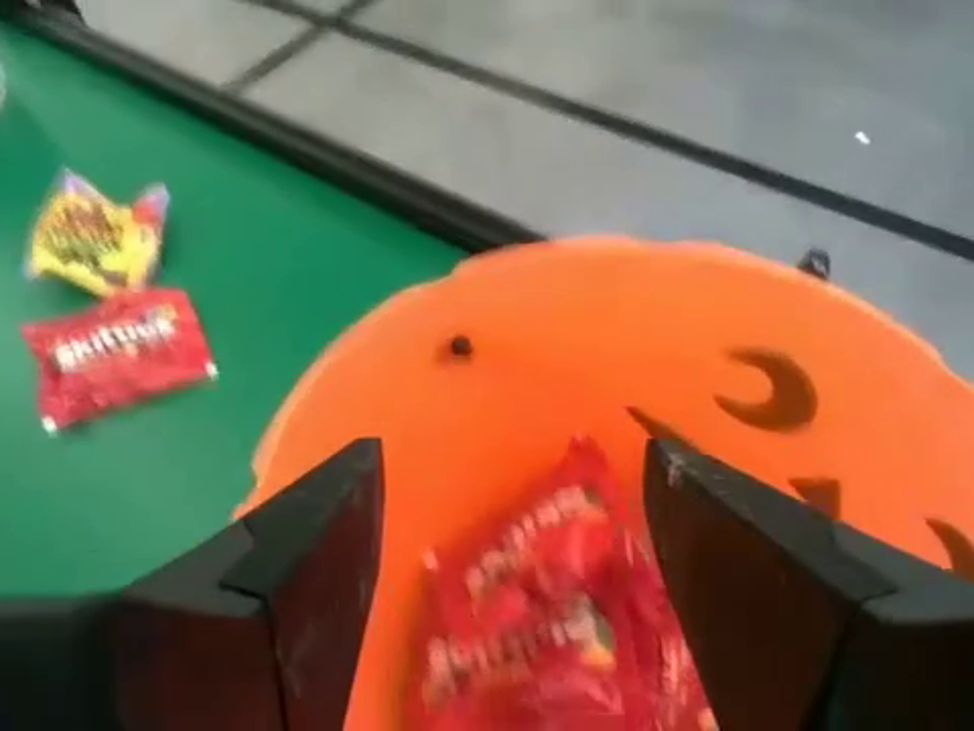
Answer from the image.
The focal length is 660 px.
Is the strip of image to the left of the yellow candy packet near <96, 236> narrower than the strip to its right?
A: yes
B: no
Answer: A
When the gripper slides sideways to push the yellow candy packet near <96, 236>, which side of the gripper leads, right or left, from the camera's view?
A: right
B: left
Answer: B
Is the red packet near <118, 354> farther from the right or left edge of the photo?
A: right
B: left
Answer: A
